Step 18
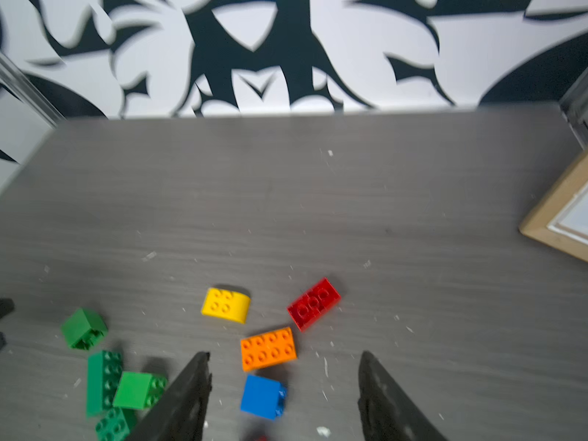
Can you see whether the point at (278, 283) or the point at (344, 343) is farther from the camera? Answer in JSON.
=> {"estimate": "point at (278, 283)"}
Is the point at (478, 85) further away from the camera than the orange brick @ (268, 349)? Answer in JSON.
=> {"estimate": true}
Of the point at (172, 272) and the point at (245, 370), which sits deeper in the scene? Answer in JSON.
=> {"estimate": "point at (172, 272)"}
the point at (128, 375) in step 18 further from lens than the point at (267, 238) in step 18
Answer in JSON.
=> {"estimate": false}
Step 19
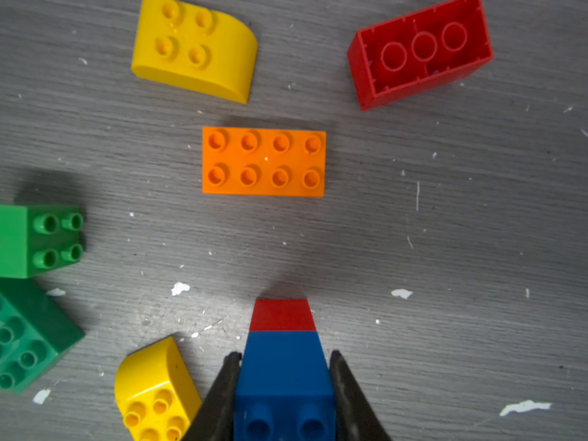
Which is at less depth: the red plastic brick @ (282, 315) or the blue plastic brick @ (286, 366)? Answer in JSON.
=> {"estimate": "blue plastic brick"}
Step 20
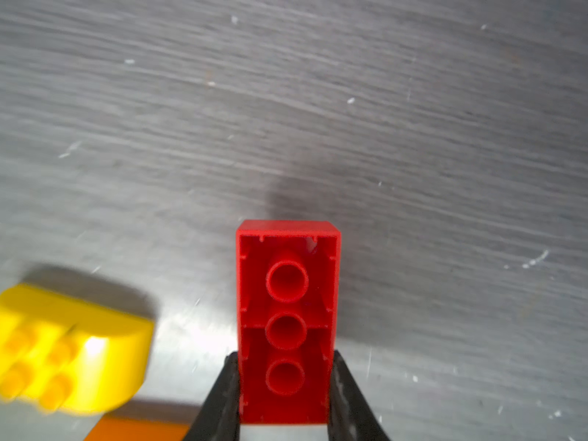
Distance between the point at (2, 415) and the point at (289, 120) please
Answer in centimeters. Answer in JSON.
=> {"estimate_cm": 18.8}
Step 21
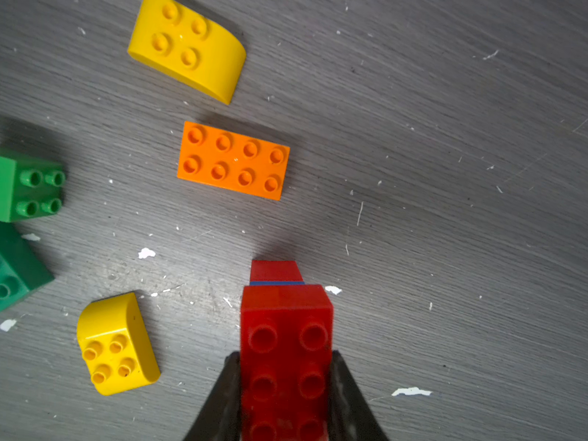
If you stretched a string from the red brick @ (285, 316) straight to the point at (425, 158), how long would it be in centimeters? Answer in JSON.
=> {"estimate_cm": 14.2}
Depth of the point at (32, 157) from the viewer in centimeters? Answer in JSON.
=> {"estimate_cm": 13.5}
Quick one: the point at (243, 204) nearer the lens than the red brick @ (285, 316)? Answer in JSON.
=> {"estimate": false}
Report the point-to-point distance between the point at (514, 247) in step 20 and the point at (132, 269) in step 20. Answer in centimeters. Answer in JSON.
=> {"estimate_cm": 16.1}
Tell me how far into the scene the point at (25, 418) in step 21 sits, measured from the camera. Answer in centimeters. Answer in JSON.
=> {"estimate_cm": 16.5}
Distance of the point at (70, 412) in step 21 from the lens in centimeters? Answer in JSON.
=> {"estimate_cm": 16.8}
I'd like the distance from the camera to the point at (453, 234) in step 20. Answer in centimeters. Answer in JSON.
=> {"estimate_cm": 10.3}
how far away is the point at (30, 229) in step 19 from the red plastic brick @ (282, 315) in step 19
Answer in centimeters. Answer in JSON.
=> {"estimate_cm": 12.2}
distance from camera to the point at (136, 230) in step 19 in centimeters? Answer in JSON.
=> {"estimate_cm": 14.0}
